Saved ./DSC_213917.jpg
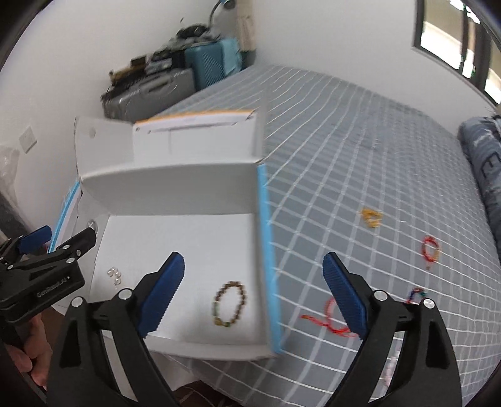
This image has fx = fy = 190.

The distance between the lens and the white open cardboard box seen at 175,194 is 29.9 centimetres.
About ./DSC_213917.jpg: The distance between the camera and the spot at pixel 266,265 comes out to 17.8 centimetres.
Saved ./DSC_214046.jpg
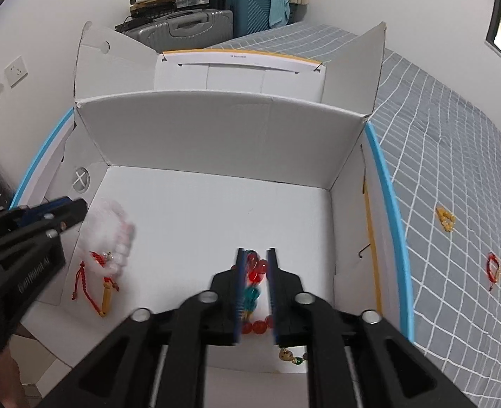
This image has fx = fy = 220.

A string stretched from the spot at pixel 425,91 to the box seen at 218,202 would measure 94.1 centimetres.
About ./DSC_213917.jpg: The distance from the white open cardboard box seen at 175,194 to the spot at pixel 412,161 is 75.6 centimetres.
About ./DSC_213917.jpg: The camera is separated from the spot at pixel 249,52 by 102.3 centimetres.
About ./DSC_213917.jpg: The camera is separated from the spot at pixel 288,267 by 29.1 centimetres.
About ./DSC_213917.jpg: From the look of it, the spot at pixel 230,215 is 34.7 centimetres from the camera.
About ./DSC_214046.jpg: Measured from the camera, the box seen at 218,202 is 25.7 centimetres away.
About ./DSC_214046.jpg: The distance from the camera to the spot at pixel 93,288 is 19.1 centimetres.
